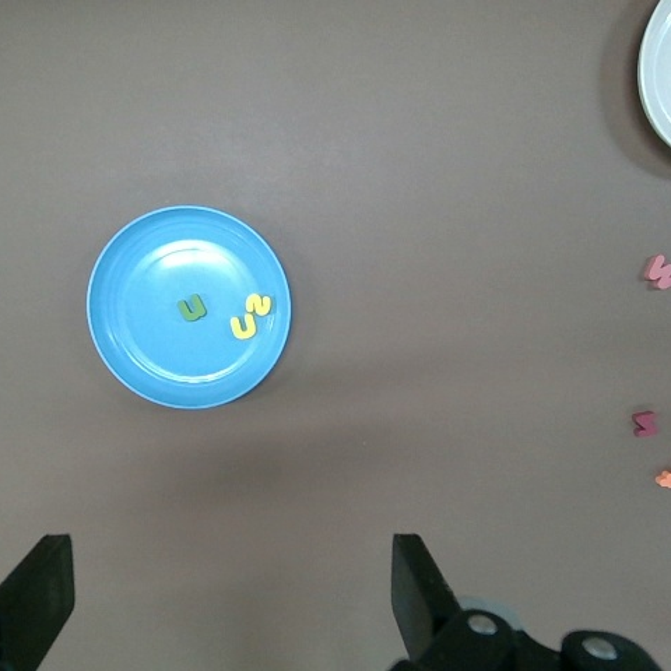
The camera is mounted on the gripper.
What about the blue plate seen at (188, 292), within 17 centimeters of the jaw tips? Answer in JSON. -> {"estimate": false}
